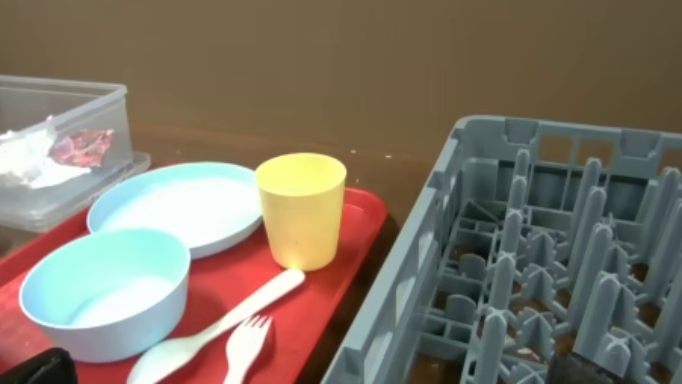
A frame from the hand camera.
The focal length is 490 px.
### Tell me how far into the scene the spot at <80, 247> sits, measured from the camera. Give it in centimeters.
Around 38.1 cm.

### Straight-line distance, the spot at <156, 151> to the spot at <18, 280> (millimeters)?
My estimate is 290 mm.

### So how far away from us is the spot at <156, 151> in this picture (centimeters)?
About 66.5 cm from the camera.

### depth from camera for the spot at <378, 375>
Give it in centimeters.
The camera is 24.0 cm from the spot at <378, 375>.

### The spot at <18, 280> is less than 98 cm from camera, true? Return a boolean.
True

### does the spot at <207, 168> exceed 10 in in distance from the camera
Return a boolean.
True

